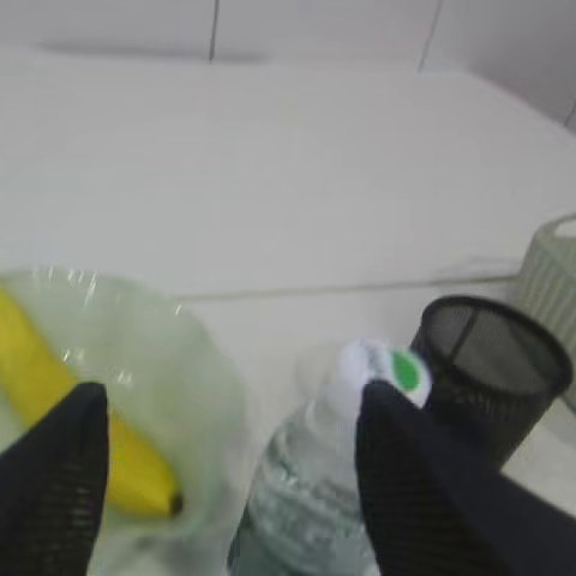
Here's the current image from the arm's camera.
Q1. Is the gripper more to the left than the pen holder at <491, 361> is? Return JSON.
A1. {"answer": true}

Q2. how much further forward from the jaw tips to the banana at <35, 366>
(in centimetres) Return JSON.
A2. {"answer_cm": 21.4}

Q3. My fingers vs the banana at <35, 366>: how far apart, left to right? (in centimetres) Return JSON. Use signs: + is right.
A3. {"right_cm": -11.7}

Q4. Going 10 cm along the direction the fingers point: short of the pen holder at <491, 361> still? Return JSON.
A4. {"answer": true}

